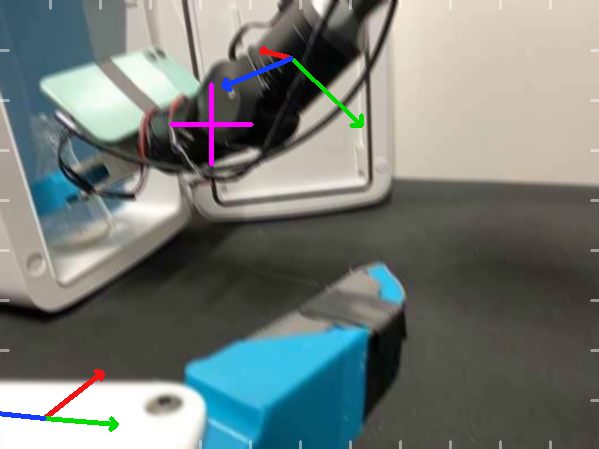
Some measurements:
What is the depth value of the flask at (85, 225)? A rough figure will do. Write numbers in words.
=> five hundred sixty-nine millimetres
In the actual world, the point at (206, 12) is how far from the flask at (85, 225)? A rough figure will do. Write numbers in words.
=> two hundred eighty millimetres
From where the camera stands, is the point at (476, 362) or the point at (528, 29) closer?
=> the point at (476, 362)
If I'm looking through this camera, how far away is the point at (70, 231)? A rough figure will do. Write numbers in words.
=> five hundred sixty-one millimetres
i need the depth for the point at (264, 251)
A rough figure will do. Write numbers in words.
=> five hundred seventy-seven millimetres
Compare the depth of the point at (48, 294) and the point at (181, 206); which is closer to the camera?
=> the point at (48, 294)
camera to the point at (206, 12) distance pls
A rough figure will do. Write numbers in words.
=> five hundred ninety-one millimetres
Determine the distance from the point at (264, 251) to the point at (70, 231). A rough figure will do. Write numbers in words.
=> two hundred twelve millimetres
